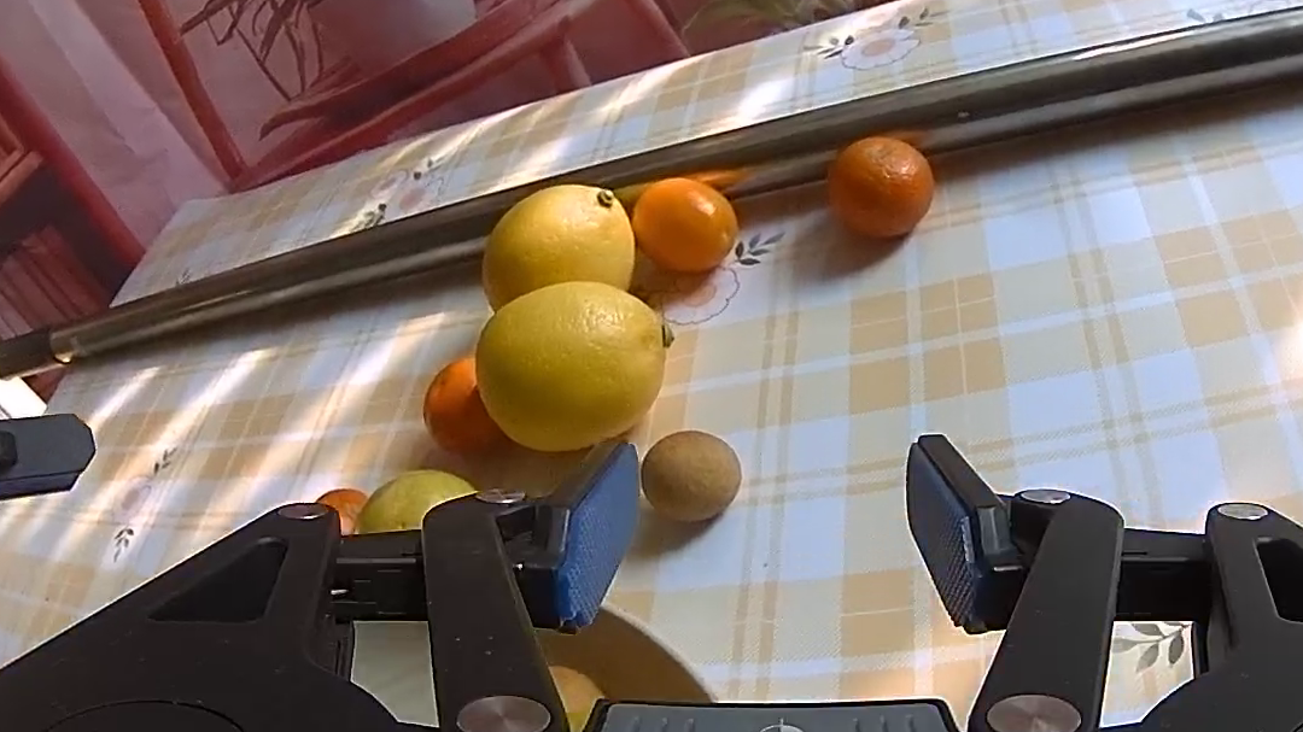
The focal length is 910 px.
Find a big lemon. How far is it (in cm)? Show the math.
Location: (573, 356)
Endpoints: (482, 397), (666, 329)
Span in pixels = √((666 - 482)² + (397 - 329)²) = 196 px
True span ≈ 6.3 cm
Depth = focal length · true span / span in pixels = 910 · 6.3 / 196 = 29.2 cm
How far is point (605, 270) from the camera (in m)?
0.31
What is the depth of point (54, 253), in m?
0.60
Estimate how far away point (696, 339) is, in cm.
32.0
